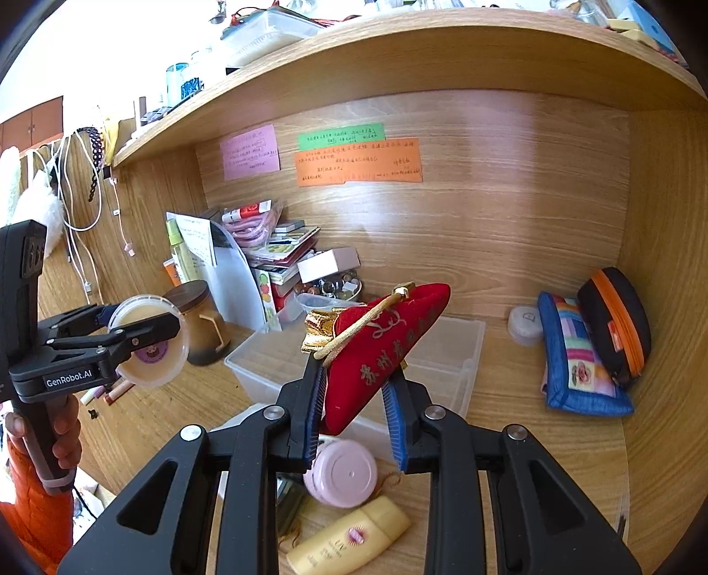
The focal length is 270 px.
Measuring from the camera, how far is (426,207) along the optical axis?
1.215 feet

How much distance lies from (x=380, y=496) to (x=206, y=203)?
24.82 inches

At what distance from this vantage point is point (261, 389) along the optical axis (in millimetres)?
270

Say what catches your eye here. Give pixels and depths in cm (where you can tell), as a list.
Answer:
- glossy yellow tube (350, 535)
- smooth pink lidded pot (341, 473): 18.6 cm
- clear plastic bin (447, 354)
- wood-grain table (553, 442): 20.0 cm

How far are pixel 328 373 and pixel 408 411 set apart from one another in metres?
0.033

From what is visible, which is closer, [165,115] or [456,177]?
[165,115]

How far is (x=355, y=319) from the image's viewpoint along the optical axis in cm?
11.0

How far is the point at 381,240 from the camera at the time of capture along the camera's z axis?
42.8 centimetres

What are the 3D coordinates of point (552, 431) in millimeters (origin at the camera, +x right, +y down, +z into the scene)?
(226, 152, 214)

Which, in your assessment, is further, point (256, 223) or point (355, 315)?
point (256, 223)

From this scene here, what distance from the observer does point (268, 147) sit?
41.7cm

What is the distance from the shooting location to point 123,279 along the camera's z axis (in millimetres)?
383

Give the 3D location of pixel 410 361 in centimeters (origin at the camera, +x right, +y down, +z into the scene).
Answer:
(8.1, 8.9, 35.0)

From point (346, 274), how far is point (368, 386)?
1.179 feet

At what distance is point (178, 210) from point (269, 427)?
573 mm

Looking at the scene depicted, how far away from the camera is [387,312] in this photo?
10.9 cm

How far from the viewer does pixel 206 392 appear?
13.41 inches
